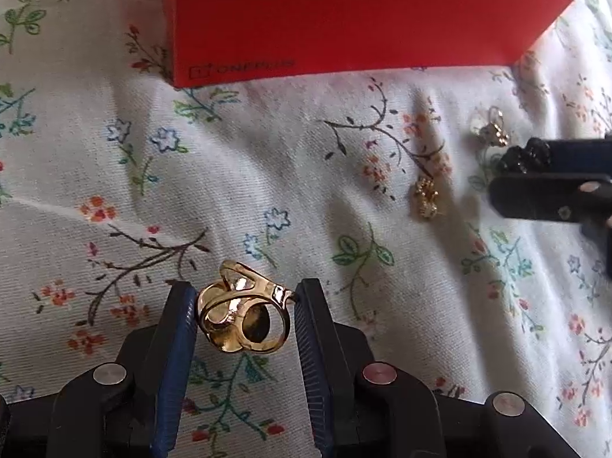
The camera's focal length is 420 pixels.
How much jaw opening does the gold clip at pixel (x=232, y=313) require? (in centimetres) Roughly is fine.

3 cm.

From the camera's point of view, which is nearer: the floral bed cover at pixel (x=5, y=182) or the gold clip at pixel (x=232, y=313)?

The gold clip.

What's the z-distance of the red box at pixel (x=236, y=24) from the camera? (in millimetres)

130 mm.

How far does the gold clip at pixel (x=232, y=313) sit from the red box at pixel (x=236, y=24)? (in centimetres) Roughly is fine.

9 cm.

